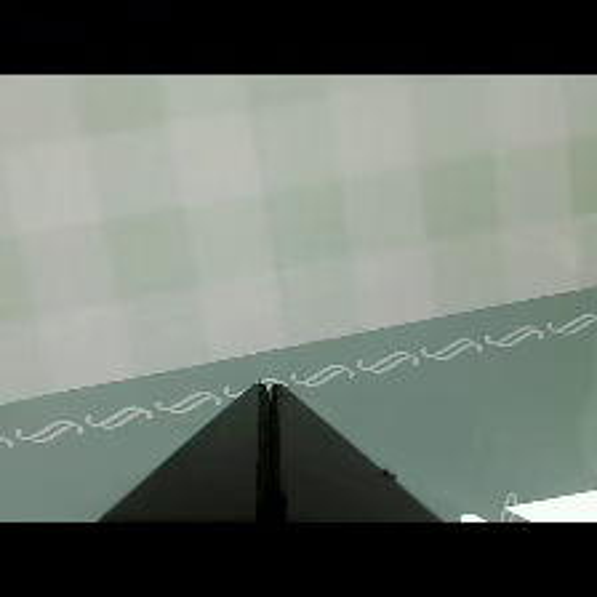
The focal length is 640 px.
**Question:** Estimate the distance between the camera and pixel (449, 254). Reply in plain English.
**Answer:** I'd say 32.9 centimetres.

**Question:** For the log: distance between pixel (83, 483) and pixel (75, 409)? Reply in plain English.
**Answer:** That's roughly 4.0 centimetres.

**Question:** From this vantage point, how far off is pixel (374, 406)? Reply in plain English.
**Answer:** The camera is 33.9 centimetres from pixel (374, 406).

**Question:** Looking at this photo, what's the depth of pixel (462, 489)? Reply in plain English.
**Answer:** It's about 35.2 centimetres away.

